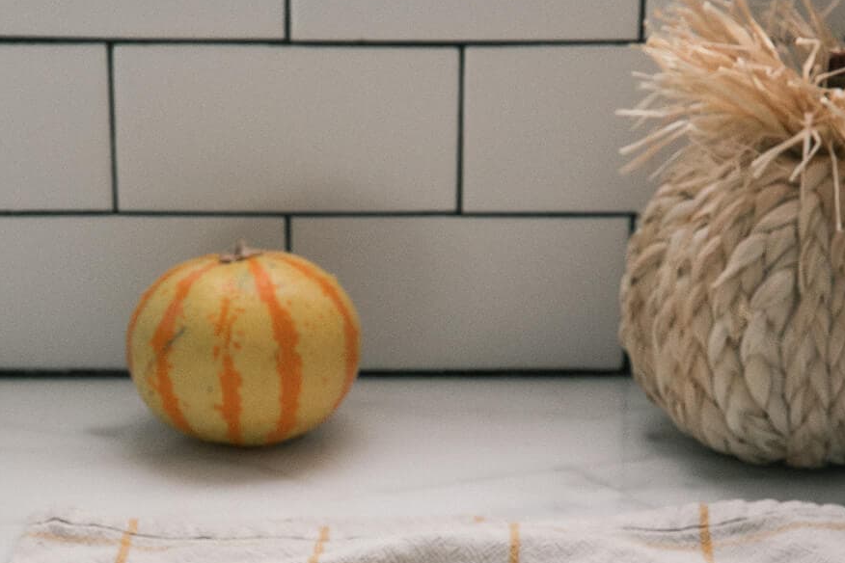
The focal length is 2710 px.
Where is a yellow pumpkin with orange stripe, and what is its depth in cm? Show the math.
Position in the image: (245, 346)
Endpoints: (126, 352), (357, 340)
Apparent span = √((357 - 126)² + (352 - 340)²) = 231 px
Real span ≈ 10.0 cm
Depth = focal length · real span / apparent span = 2710 · 10.0 / 231 = 117.3 cm
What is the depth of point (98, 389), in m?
1.287
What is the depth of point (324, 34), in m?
1.243
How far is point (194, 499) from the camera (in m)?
1.165
